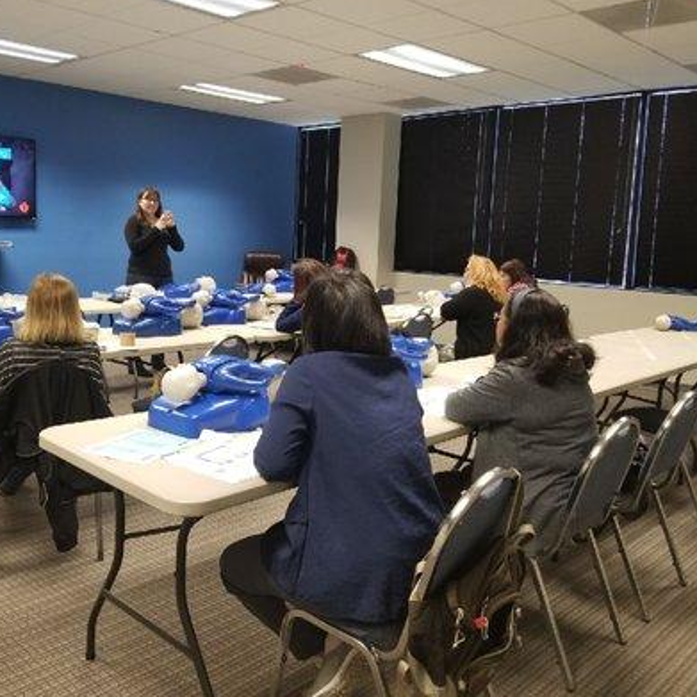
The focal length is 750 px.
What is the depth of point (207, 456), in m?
1.94
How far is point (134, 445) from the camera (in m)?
2.00
